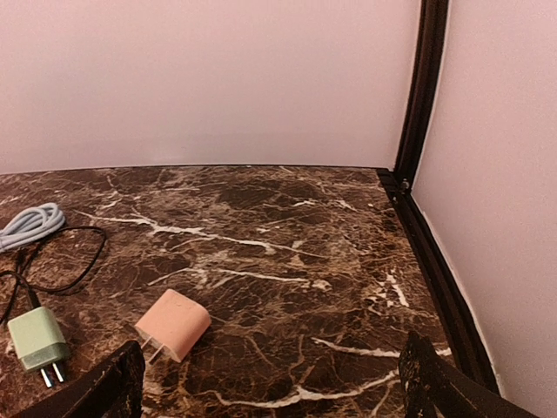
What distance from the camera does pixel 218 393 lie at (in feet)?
0.590

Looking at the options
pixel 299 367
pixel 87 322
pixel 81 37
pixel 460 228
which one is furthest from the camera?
pixel 81 37

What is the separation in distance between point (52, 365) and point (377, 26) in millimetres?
518

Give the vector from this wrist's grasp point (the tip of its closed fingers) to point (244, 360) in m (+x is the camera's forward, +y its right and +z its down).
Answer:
(0.108, -0.019, 0.060)

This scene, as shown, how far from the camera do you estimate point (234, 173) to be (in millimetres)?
415

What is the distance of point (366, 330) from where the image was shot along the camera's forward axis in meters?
0.220

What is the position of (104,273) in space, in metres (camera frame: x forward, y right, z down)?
(0.265, -0.169, 0.064)

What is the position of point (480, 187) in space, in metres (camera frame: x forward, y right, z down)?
(0.270, 0.230, -0.024)

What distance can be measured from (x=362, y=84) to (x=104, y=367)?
43.1cm

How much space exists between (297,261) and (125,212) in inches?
8.77

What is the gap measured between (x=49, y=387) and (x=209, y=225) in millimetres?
231

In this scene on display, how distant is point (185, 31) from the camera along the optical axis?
1.137 ft

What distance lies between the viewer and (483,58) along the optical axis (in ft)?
0.789

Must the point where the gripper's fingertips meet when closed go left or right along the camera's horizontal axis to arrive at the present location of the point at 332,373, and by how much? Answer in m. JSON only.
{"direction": "right", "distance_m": 0.045}

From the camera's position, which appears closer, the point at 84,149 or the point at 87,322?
the point at 87,322

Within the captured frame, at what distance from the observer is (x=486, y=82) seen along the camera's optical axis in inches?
9.61

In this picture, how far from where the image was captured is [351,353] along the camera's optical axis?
0.671 ft

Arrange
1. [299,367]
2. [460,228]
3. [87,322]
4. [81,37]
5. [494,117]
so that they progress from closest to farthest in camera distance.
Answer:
[299,367] < [87,322] < [494,117] < [460,228] < [81,37]

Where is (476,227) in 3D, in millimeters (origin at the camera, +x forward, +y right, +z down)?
(277, 229, 20)

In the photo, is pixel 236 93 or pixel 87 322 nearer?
pixel 87 322

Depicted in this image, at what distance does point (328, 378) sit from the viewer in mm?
188

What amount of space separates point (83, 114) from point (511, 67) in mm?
582

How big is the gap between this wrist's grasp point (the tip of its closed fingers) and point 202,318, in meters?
0.126

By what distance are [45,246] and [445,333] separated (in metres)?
0.438

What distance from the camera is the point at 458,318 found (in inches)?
9.08

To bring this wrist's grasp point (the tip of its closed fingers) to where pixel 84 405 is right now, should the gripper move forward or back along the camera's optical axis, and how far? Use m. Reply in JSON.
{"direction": "back", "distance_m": 0.038}

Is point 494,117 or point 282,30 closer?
point 494,117
